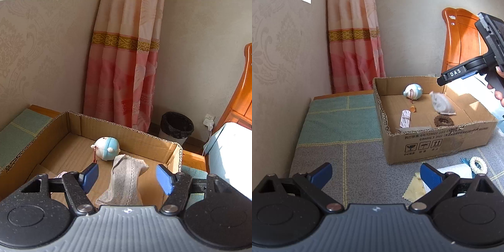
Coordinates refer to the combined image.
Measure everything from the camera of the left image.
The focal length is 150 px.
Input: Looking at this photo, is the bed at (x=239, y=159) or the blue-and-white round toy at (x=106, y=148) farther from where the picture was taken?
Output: the bed
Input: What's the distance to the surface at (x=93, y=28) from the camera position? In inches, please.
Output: 22.9 in
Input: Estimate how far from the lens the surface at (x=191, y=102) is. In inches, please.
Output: 40.3 in
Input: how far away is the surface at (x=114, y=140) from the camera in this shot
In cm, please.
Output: 26.7 cm
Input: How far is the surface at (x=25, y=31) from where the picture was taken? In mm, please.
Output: 265 mm
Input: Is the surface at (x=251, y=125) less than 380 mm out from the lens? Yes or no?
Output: no
